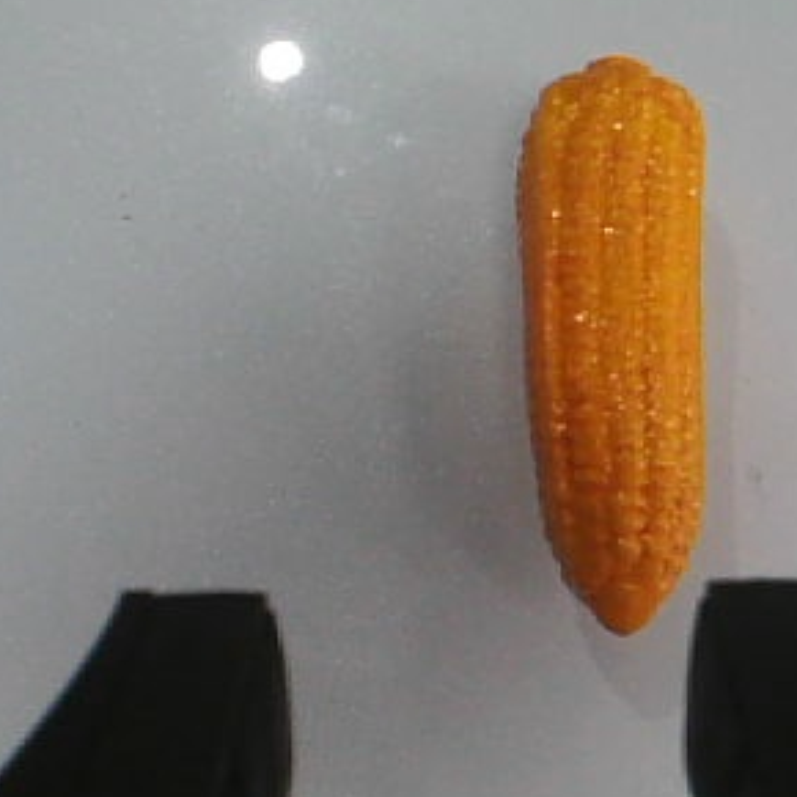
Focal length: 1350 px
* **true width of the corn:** 40 mm.
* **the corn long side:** 136 mm.
